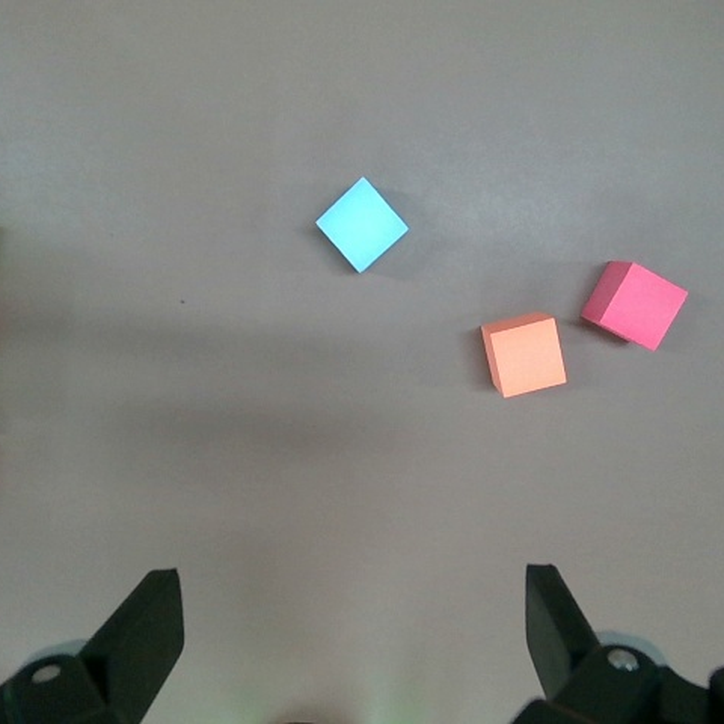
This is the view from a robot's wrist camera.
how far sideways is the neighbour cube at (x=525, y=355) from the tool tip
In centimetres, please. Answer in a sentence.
The lateral offset of the neighbour cube at (x=525, y=355) from the gripper fingertips is 13.6 cm right.
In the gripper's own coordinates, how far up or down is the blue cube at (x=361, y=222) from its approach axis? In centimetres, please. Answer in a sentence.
For the arm to point straight at the blue cube at (x=361, y=222), its up/down shift in the tool frame is 14.3 cm up.
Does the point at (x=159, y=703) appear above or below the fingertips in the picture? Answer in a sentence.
In the picture, the point at (x=159, y=703) is below the fingertips.
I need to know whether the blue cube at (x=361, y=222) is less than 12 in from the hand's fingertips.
No
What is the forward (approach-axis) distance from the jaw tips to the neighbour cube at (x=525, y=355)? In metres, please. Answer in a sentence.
Counting only the direction the gripper points, the neighbour cube at (x=525, y=355) is ahead of the jaw tips by 0.377 m.
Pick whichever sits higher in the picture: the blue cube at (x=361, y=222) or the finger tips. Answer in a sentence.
In the picture, the blue cube at (x=361, y=222) appears higher than the finger tips.
